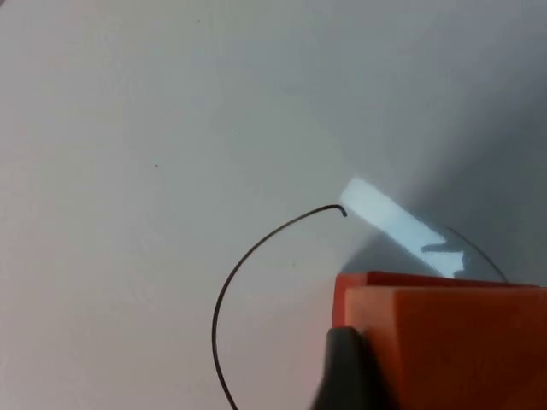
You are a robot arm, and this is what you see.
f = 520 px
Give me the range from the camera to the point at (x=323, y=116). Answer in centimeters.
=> That's 20.5 cm.
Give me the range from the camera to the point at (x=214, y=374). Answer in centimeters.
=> That's 19.0 cm.
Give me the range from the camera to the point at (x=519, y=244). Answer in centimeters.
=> That's 20.2 cm.
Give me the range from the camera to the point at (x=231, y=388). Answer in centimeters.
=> That's 18.9 cm.
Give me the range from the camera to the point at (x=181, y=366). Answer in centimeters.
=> That's 19.0 cm.
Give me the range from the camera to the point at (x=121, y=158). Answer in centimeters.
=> That's 20.0 cm.
